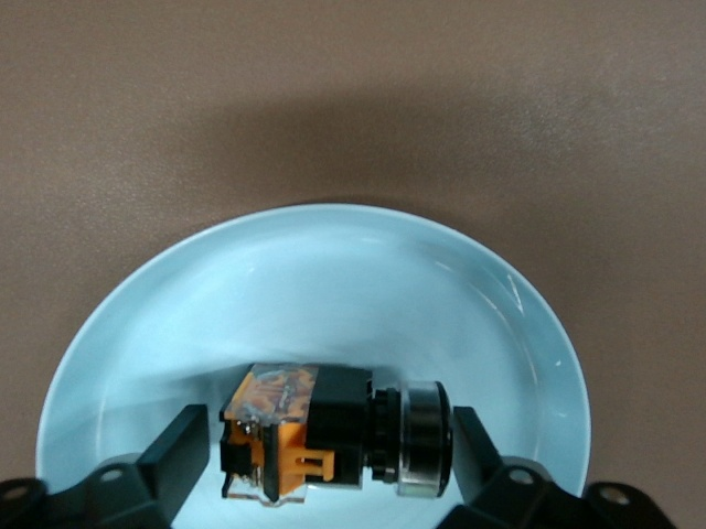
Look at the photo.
[INFO] the spot at (687, 73) depth: 14.6 cm.
[INFO] depth reading for the spot at (196, 170): 13.6 cm.
[INFO] the spot at (449, 370) or the spot at (395, 224) farther away: The spot at (449, 370).
[INFO] far object the spot at (403, 430) vs the spot at (434, 288): The spot at (434, 288).
[INFO] sensor-to-spot at (356, 233) distance: 13.4 cm.
[INFO] direct distance the spot at (395, 224)–the spot at (356, 233): 1.3 cm.
[INFO] Euclidean distance the spot at (403, 430) to the spot at (434, 288): 4.7 cm.
